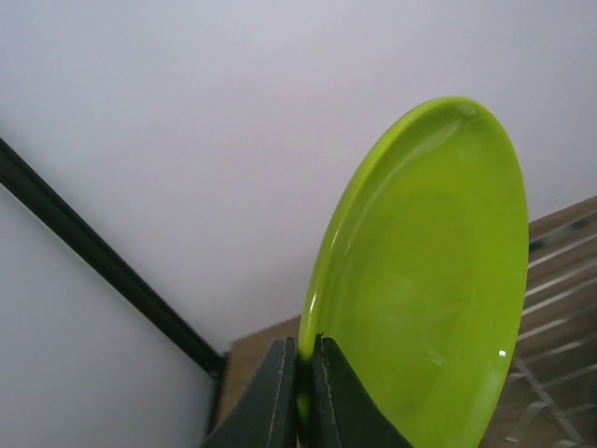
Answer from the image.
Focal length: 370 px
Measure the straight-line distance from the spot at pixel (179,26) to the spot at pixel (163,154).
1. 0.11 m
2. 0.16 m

2

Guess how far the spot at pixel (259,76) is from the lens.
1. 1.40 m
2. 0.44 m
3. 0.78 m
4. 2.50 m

2

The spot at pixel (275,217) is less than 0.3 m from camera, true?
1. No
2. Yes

1

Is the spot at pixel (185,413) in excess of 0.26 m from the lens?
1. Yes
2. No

1

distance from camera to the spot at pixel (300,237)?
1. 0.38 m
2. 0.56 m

2

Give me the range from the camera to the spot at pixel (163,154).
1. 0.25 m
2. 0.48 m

2

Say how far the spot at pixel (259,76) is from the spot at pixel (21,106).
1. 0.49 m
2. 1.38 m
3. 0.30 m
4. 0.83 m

3

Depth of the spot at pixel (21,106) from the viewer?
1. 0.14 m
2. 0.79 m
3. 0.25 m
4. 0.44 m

4

